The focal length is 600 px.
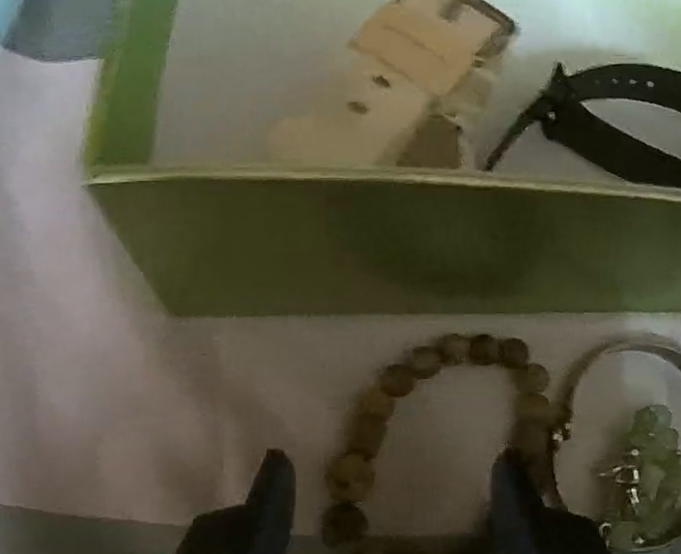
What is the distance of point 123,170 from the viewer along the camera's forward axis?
80mm

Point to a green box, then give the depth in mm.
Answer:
(544, 271), 122 mm

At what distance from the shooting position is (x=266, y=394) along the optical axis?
143 millimetres

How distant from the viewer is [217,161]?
0.530 ft

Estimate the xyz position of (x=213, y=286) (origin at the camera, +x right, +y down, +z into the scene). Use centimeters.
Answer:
(-2.7, 0.2, 12.6)

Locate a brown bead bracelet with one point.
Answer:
(390, 462)

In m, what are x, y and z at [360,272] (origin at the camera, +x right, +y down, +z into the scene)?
(0.004, -0.001, 0.120)

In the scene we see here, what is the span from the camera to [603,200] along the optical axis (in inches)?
3.47

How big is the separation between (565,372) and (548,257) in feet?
0.170

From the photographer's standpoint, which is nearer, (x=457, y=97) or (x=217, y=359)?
(x=457, y=97)

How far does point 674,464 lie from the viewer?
0.143 m

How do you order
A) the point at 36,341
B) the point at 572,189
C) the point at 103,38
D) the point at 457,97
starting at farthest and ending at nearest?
the point at 103,38, the point at 36,341, the point at 457,97, the point at 572,189

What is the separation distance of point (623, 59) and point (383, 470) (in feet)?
0.550

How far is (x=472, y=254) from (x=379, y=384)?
1.91 inches

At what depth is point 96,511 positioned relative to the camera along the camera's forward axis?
0.420 ft

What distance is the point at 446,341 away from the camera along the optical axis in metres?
0.150

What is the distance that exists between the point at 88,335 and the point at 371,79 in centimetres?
9.4

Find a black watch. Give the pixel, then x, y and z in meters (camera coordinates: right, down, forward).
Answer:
(662, 134), at (0.111, -0.051, 0.182)

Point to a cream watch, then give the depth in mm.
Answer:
(411, 85), 106 mm

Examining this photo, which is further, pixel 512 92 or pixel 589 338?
pixel 512 92

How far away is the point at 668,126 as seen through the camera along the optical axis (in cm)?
18.4
